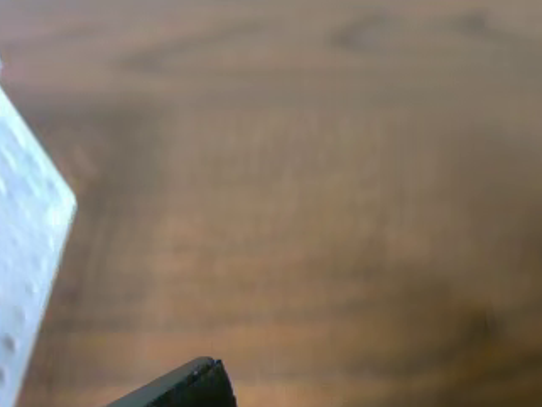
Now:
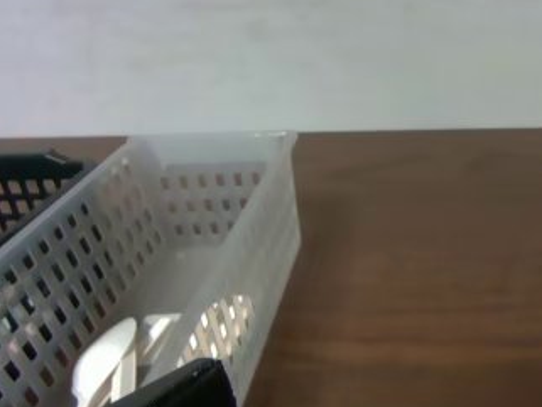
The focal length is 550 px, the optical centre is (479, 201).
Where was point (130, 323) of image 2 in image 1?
out of view
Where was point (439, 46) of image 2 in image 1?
out of view
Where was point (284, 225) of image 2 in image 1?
[19, 198]
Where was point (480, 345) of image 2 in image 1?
[339, 375]
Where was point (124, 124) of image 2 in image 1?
out of view
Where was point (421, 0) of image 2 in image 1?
out of view
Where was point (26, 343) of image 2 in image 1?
out of view
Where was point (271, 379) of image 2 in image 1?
out of view
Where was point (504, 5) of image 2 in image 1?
out of view
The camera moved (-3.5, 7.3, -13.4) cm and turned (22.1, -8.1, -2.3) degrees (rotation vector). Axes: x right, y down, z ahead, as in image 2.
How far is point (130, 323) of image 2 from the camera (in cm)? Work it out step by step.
In image 1: out of view, so can't triangulate
Depth: about 33.3 cm
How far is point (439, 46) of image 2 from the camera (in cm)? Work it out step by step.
In image 1: out of view, so can't triangulate
Depth: about 56.6 cm
